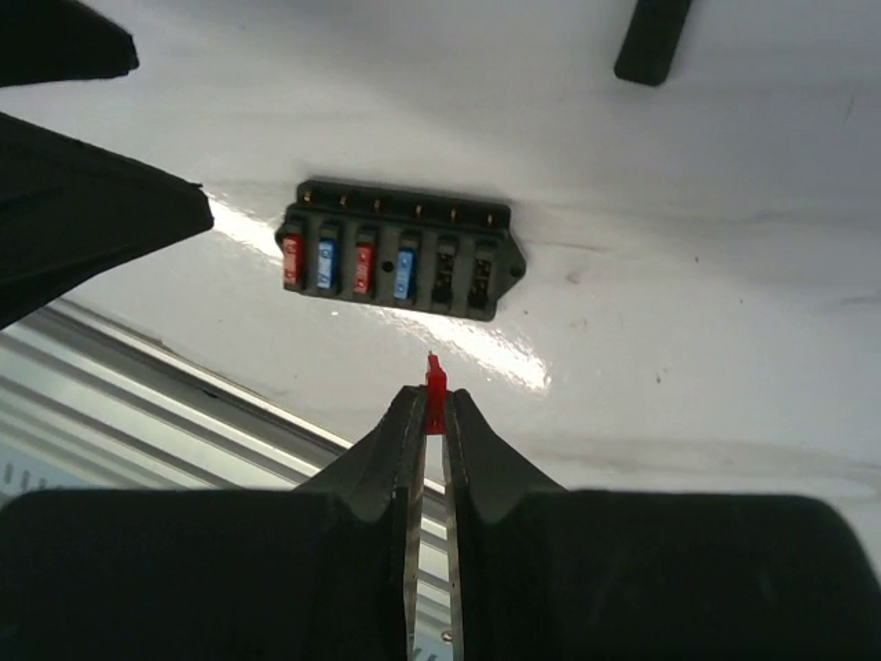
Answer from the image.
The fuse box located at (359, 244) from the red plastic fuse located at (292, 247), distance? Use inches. Approximately 1.1 inches.
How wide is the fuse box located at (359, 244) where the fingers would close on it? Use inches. 2.0 inches, roughly.
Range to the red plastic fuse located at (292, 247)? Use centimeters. I'd say 21.7 centimeters.
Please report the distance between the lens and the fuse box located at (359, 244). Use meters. About 0.214 meters.
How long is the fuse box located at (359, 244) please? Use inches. Maybe 4.2 inches.
